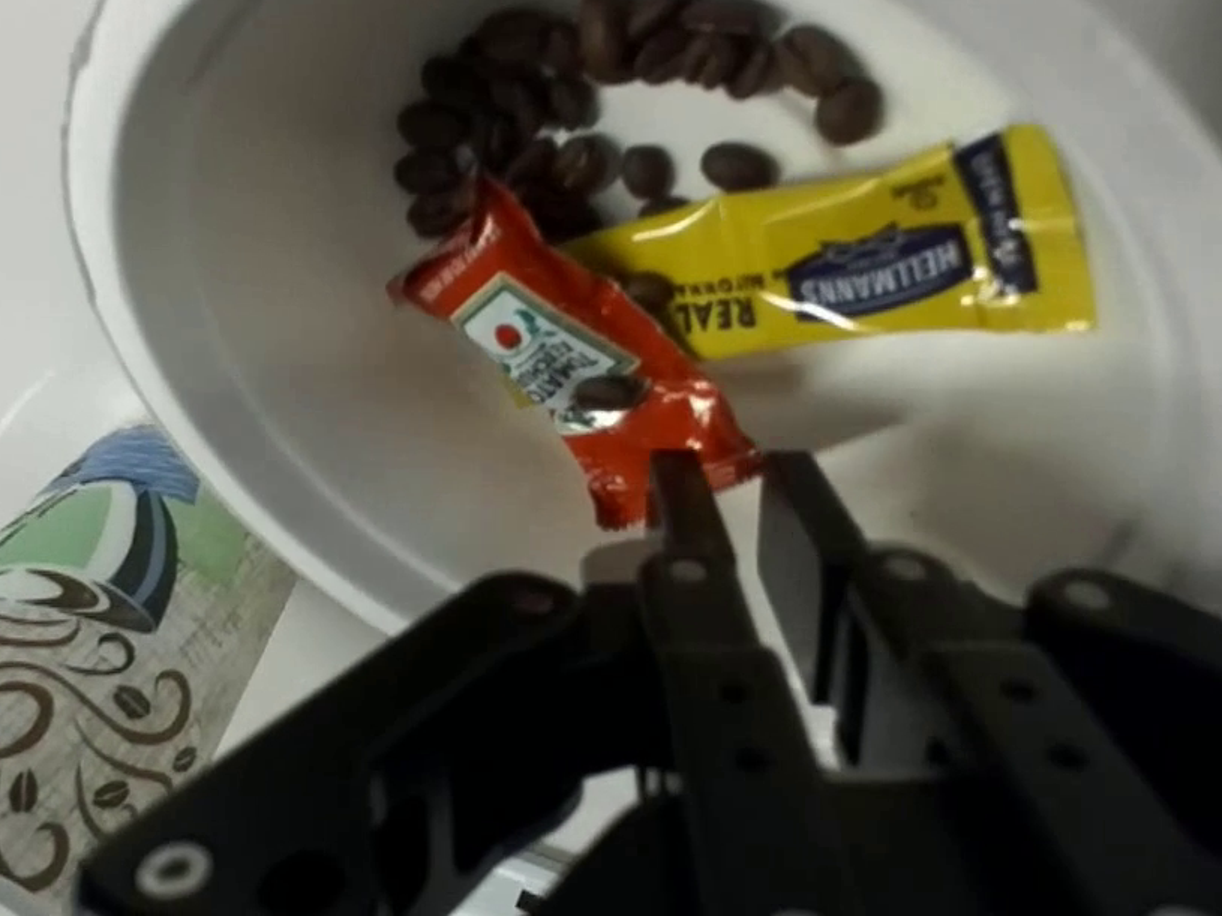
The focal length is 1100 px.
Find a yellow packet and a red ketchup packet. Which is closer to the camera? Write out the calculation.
Yellow packet: pixel (931, 246), depth ≈ 15.3 cm
Red ketchup packet: pixel (593, 359), depth ≈ 18.0 cm
Compare the depths: 15.3 < 18.0
Closer: yellow packet
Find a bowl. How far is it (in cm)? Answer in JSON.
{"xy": [1032, 453], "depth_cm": 16.5}
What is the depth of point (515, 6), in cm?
15.3
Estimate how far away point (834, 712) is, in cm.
13.6
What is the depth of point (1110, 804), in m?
0.082
